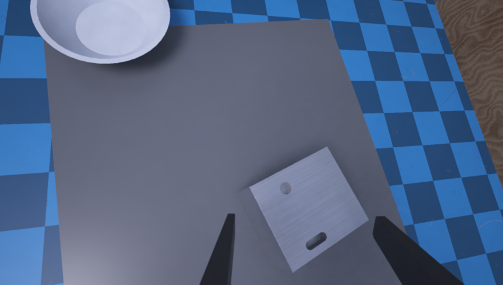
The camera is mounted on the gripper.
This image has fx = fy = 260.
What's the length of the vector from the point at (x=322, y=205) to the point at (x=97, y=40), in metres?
0.255 m
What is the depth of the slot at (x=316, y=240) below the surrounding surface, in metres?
0.009 m
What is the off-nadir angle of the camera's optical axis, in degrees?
21°
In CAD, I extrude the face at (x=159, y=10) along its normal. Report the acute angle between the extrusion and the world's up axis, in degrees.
54°
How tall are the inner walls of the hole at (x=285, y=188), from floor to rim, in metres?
0.006 m
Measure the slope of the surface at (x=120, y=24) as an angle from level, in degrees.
0°
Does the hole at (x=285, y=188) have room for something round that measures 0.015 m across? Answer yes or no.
No
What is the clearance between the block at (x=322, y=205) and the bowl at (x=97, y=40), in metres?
0.146 m
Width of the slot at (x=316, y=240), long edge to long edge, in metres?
0.007 m
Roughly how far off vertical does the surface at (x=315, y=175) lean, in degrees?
90°
